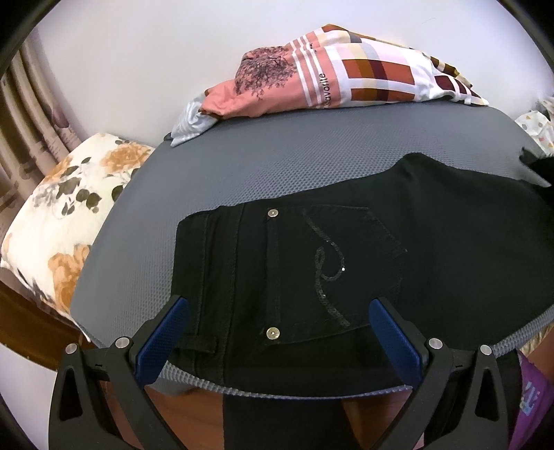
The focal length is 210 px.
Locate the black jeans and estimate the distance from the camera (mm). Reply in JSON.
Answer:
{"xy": [381, 249], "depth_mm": 177}

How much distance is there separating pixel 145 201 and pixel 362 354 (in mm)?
445

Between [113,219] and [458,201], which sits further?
[113,219]

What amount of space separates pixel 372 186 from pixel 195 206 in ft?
0.839

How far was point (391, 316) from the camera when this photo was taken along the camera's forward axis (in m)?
0.088

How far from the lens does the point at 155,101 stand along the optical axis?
0.544m

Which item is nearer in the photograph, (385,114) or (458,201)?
(458,201)

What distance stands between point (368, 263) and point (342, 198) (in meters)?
0.080

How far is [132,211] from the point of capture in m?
0.376

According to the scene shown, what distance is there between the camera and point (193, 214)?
0.744 ft

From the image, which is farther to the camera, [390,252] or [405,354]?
[390,252]

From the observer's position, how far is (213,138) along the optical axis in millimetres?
463

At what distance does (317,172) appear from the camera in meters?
0.286

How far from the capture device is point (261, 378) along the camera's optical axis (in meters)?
0.129

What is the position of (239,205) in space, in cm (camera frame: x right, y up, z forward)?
(-4.1, 3.1, 23.0)

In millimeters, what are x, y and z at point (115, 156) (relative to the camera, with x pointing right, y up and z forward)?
(-530, 250, 513)

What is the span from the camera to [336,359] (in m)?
0.133

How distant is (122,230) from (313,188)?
37.0 centimetres
